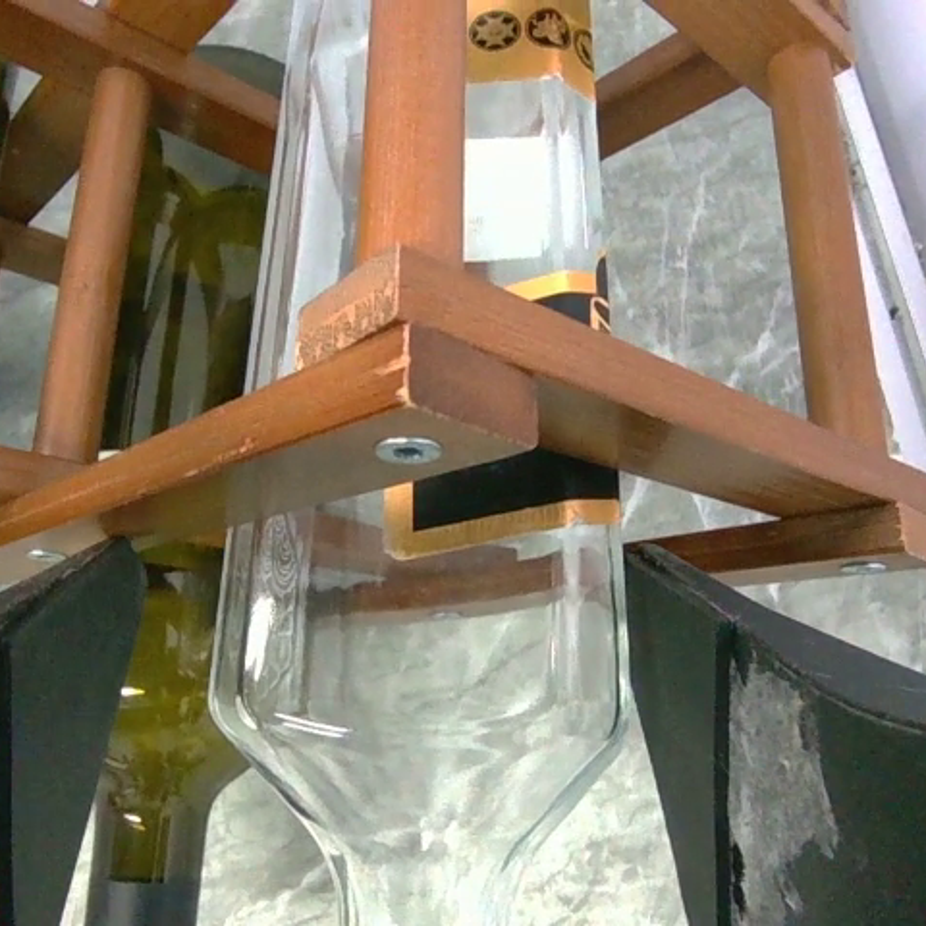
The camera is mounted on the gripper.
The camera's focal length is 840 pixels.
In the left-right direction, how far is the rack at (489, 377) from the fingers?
Best guess: 1.4 centimeters right.
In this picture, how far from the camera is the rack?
It's 8.8 centimeters away.
